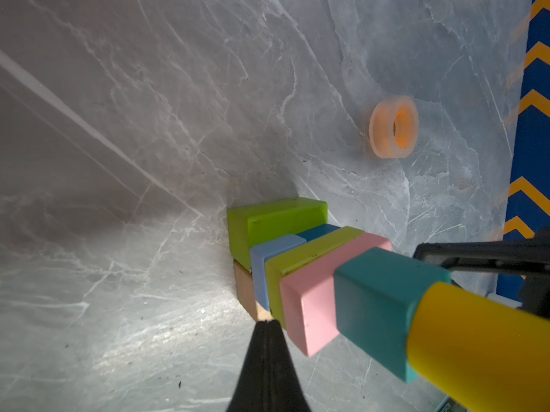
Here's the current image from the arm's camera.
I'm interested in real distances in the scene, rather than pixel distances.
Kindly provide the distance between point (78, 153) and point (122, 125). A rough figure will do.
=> 1 inch
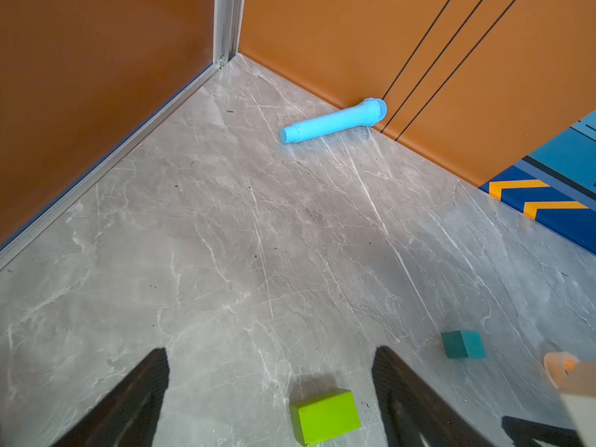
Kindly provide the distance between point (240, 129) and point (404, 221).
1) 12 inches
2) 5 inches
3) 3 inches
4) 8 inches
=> 1)
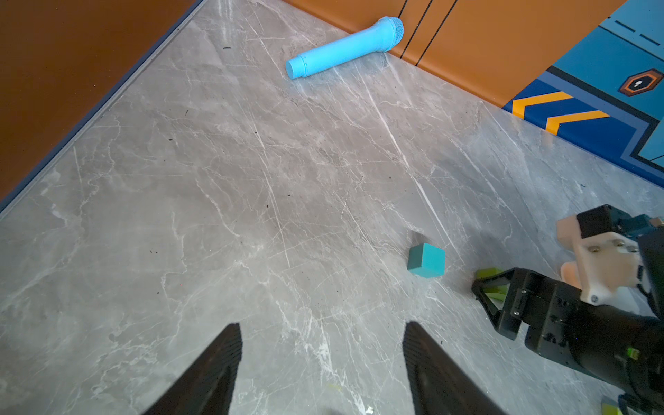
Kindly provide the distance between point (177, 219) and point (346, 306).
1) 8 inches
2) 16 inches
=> 1)
